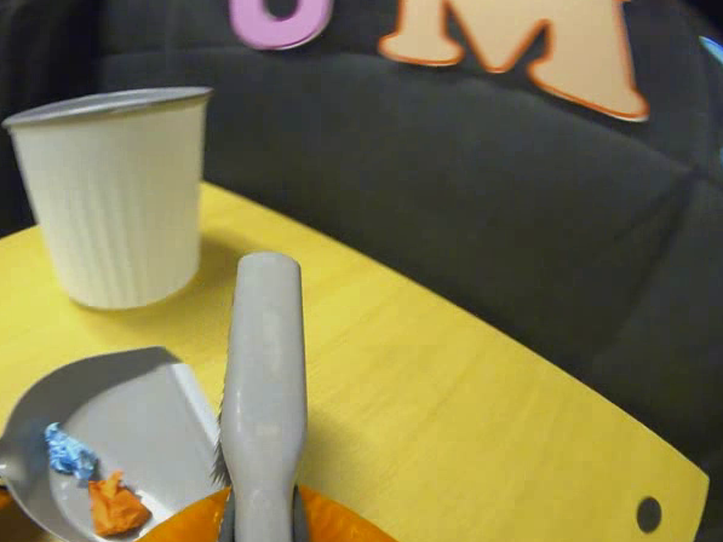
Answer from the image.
distance from camera to the point at (216, 384)?
A. 56 cm B. 182 cm C. 31 cm D. 101 cm
-> C. 31 cm
What's the distance from my viewpoint to the point at (218, 356)?
A. 34 cm B. 17 cm C. 70 cm D. 143 cm
-> A. 34 cm
whats closer to the camera the point at (316, 472) or the point at (166, 526)
A. the point at (316, 472) B. the point at (166, 526)
-> B. the point at (166, 526)
Not the pixel distance, the real one: how far is the point at (216, 384) from the point at (248, 424)?
A. 35 cm B. 23 cm
-> B. 23 cm
distance camera the point at (211, 357)
A. 12 cm B. 20 cm C. 34 cm
-> C. 34 cm
Find the distance between the point at (248, 424) and the camera.
A. 20 cm B. 11 cm
-> B. 11 cm
